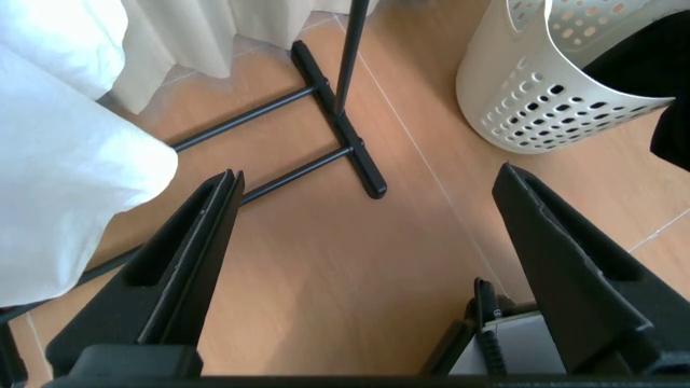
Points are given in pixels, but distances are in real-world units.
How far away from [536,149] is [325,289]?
1.770 ft

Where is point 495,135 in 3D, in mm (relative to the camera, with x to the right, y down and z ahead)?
(330, -129, 761)

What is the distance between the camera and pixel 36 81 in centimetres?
22.4

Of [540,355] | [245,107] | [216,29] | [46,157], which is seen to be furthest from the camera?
[245,107]

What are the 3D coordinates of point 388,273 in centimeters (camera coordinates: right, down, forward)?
(9.3, 16.0, 72.2)

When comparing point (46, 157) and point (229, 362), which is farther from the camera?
point (229, 362)

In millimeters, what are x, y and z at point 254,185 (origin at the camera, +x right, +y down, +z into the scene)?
(-185, -19, 742)

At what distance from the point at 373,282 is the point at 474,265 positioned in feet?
0.721

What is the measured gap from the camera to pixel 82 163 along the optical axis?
29.1cm

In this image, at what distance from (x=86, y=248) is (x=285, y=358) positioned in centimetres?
40.9

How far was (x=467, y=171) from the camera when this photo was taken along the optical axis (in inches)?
31.28

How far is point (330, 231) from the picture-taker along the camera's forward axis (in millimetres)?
733

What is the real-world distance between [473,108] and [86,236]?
28.22 inches

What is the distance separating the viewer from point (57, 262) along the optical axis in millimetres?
354

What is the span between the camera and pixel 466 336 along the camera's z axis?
490mm

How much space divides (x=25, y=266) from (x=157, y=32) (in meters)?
0.468

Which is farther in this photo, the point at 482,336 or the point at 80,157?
the point at 482,336

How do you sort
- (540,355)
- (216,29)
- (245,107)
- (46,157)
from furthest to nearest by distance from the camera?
1. (245,107)
2. (216,29)
3. (540,355)
4. (46,157)

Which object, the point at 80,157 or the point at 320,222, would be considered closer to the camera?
the point at 80,157

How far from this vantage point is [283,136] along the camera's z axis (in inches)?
30.44

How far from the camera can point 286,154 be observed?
30.04 inches

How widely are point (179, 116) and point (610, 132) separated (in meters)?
1.020

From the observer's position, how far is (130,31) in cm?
56.8
